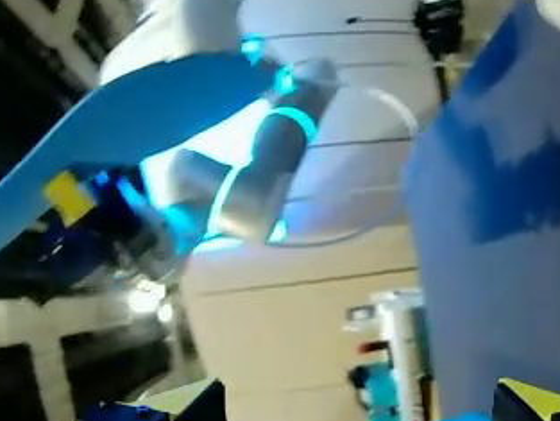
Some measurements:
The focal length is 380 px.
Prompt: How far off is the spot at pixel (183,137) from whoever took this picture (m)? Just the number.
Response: 0.26

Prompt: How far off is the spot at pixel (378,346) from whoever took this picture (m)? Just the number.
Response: 1.98

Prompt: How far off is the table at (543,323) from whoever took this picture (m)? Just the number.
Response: 0.41

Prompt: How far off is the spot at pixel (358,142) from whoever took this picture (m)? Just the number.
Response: 2.29

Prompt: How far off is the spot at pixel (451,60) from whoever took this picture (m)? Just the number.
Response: 2.15

